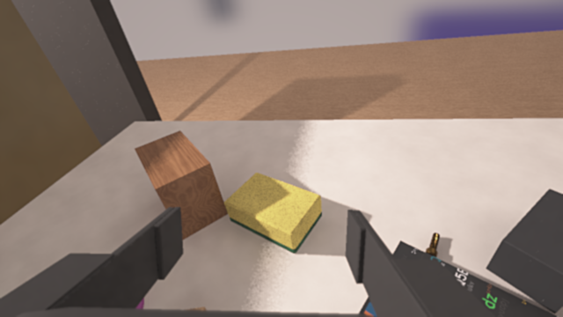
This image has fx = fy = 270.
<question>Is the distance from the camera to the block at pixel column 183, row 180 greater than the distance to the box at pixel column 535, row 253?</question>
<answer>Yes.</answer>
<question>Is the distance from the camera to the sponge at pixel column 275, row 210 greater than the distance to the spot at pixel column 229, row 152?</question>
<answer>No.</answer>
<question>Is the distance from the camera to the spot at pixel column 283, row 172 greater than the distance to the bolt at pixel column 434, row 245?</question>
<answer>Yes.</answer>
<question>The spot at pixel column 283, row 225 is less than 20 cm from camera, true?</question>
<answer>No.</answer>
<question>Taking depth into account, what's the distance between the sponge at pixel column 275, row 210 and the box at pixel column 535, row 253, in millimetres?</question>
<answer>I get 198 mm.</answer>
